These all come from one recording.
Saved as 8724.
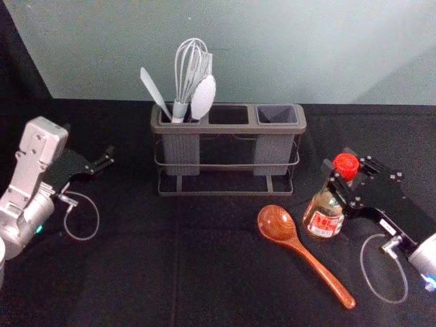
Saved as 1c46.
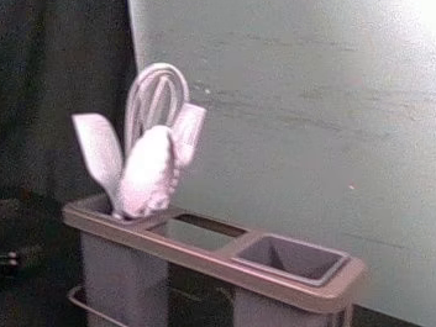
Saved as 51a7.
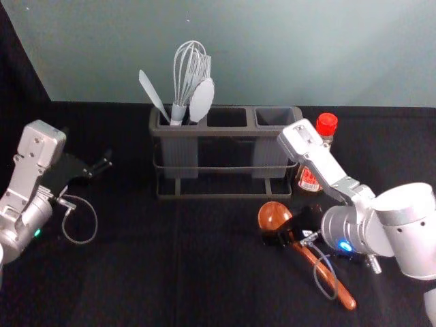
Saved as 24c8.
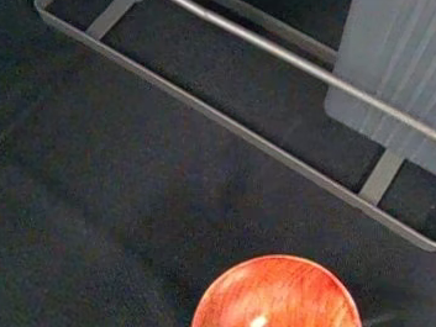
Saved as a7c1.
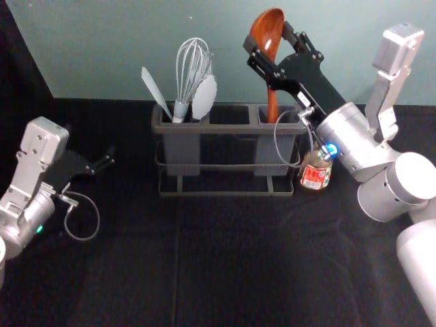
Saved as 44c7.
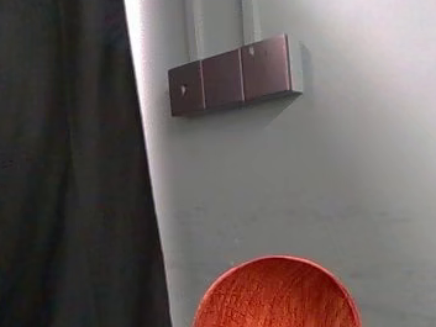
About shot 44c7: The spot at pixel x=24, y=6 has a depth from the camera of 84.7 cm.
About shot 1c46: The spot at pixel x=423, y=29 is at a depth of 72.7 cm.
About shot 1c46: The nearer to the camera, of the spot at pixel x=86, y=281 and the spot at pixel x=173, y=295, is the spot at pixel x=86, y=281.
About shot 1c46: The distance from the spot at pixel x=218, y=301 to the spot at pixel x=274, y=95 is 46.2 cm.
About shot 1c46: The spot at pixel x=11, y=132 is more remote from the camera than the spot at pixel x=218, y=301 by 40.7 cm.
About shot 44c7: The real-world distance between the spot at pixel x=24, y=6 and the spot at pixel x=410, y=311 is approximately 78.5 cm.
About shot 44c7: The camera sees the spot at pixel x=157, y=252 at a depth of 88.2 cm.
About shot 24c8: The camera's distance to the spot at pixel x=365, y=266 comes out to 21.4 cm.
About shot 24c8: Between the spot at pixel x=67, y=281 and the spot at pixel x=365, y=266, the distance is 13.3 cm.
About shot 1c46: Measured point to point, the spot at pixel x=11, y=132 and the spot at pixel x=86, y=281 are 64.9 cm apart.
